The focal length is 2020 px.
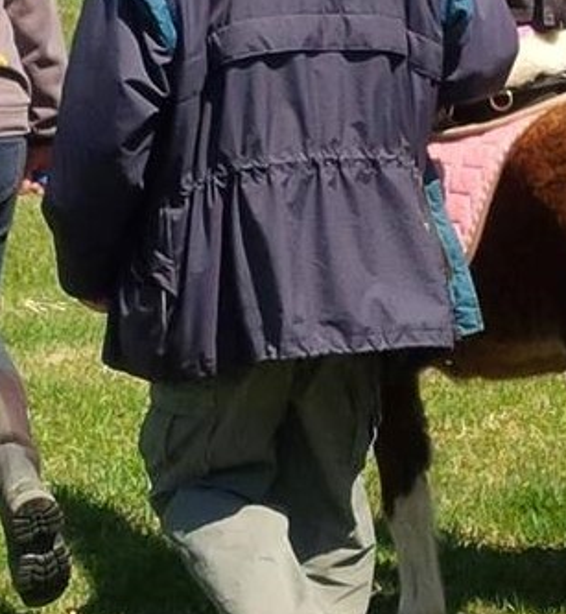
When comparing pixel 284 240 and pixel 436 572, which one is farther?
pixel 436 572

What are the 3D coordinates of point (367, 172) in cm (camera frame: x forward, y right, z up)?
(367, 15, 24)

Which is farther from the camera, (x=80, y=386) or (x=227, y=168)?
(x=80, y=386)

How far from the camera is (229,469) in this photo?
12.9 feet

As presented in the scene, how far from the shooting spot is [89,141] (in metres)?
3.60

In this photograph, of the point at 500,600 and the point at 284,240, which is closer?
the point at 284,240

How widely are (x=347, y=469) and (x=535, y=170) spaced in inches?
28.2

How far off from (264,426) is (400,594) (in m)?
1.11

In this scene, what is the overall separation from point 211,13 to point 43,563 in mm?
1607

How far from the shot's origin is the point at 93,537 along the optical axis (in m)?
5.74

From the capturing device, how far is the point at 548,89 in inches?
167

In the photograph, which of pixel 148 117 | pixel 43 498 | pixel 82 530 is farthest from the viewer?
pixel 82 530

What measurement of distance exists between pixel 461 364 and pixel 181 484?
81 centimetres

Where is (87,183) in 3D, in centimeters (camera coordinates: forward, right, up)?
(365, -35, 22)

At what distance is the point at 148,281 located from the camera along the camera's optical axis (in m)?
3.72

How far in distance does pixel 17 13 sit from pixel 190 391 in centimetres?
151

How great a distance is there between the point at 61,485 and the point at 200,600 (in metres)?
1.03

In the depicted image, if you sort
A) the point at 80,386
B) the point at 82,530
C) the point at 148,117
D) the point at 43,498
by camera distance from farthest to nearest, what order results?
the point at 80,386
the point at 82,530
the point at 43,498
the point at 148,117

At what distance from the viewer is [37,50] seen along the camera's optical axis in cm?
503

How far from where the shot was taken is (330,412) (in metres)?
3.95

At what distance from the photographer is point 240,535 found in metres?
3.86

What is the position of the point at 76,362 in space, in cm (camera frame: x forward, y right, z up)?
(749, -76, -20)

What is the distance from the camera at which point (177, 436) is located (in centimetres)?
394
